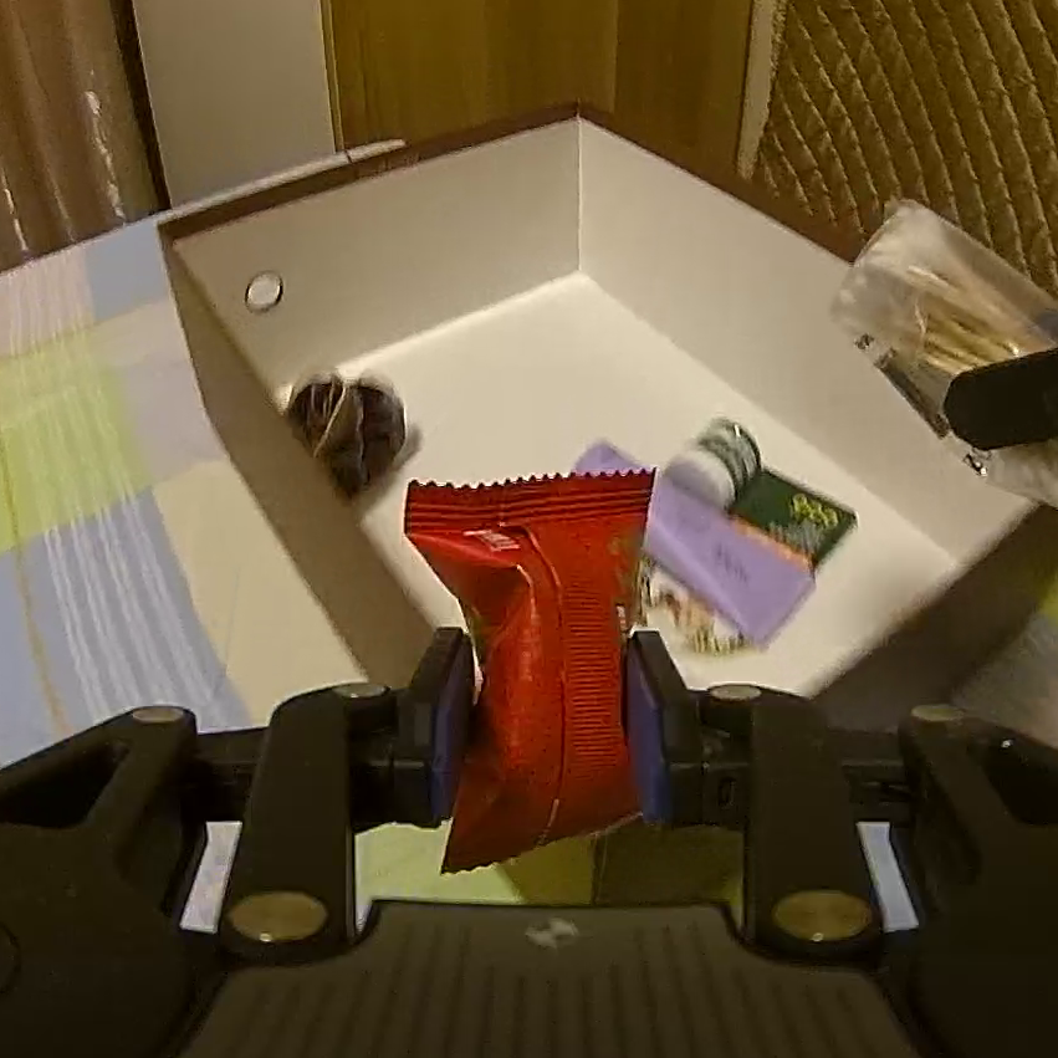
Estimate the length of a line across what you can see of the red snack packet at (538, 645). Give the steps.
True size ~ 6.1 cm
Opposite edges: (526, 478), (553, 840)
Size in the image = sqrt((553 - 526)**2 + (840 - 478)**2) = 363 px
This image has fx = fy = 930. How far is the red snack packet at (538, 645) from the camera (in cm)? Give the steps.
Distance from the camera = focal length * true size / size in the image = 930 * 6.1 / 363 = 15.6 cm
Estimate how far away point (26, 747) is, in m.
0.316
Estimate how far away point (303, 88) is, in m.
0.781
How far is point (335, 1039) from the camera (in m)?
0.047
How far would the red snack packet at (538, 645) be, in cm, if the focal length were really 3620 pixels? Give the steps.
Distance from the camera = focal length * true size / size in the image = 3620 * 6.1 / 363 = 60.8 cm
